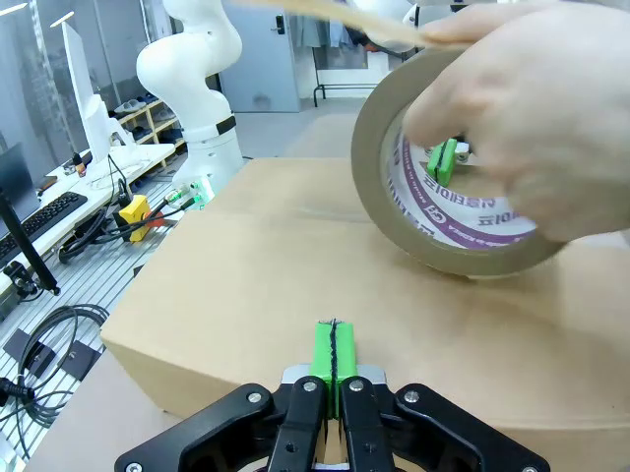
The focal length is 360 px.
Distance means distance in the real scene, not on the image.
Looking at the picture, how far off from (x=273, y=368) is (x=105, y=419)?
0.204 meters

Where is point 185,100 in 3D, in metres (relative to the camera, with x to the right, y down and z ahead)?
(-0.243, -0.269, 0.596)

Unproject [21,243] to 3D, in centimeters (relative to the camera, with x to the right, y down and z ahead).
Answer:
(-47.7, -0.3, 43.5)

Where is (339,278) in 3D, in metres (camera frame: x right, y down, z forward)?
(0.013, 0.020, 0.209)

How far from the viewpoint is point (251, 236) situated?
252 millimetres

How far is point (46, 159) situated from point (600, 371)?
119.50 inches

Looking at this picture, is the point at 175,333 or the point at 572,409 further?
the point at 175,333

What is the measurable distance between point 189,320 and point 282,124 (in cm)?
349.4

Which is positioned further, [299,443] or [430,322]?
[430,322]

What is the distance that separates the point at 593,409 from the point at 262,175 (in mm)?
313

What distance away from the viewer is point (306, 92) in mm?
3871

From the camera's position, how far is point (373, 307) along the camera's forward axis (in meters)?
0.189

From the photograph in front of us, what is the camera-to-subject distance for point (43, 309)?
58.3cm

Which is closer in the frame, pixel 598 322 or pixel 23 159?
pixel 598 322

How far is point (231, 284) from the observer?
216 millimetres

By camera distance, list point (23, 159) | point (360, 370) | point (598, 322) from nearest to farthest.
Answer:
point (360, 370)
point (598, 322)
point (23, 159)

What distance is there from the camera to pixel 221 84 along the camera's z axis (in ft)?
12.284

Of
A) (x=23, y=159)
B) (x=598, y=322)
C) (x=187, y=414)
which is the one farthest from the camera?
(x=23, y=159)

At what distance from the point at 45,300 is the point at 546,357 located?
2.739 feet

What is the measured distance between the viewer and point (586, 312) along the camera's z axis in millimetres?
159

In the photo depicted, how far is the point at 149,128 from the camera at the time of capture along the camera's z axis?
2789 millimetres

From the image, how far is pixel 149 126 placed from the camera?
2.749 m

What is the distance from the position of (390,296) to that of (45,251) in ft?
2.717
